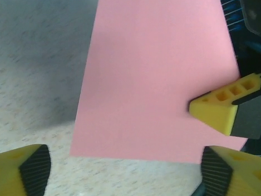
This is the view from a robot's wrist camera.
Query: Relative to the hand, does the paper @ (156,60) fall on the left or right?
Result: Looks like right.
Query: How far does the hand need to go straight ahead to be even with the paper @ (156,60)?
Result: Something like 91 mm.
Query: The paper @ (156,60) relative to the end effector axis, up/down, as seen from the wrist camera?
Result: A correction of 7 mm up.
